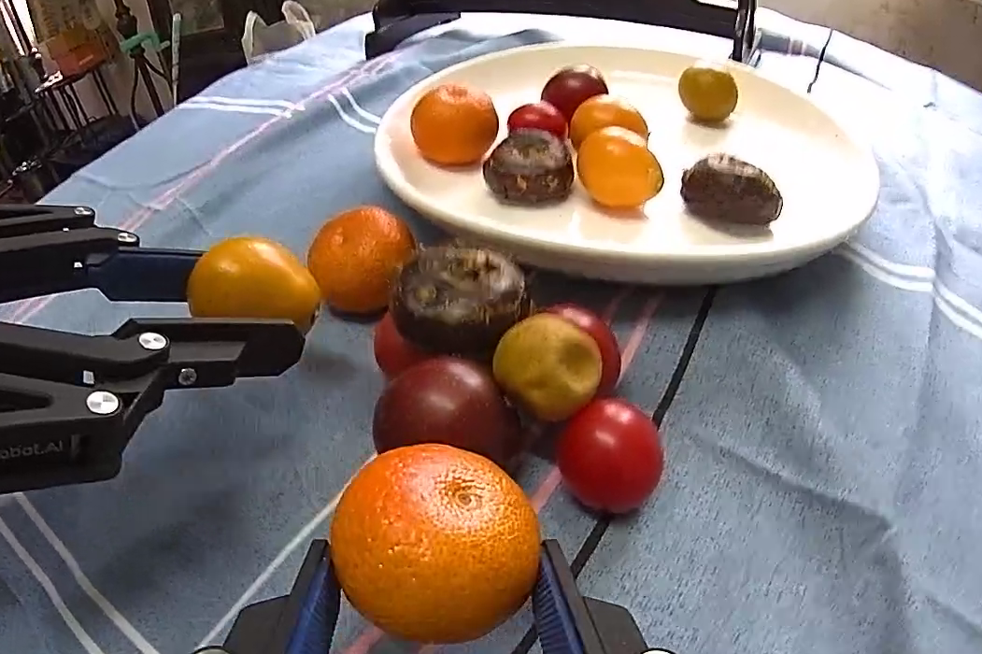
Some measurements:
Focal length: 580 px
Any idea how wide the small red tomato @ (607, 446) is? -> 0.029m
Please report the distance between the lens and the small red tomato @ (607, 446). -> 0.143m
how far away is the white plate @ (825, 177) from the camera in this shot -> 0.226m
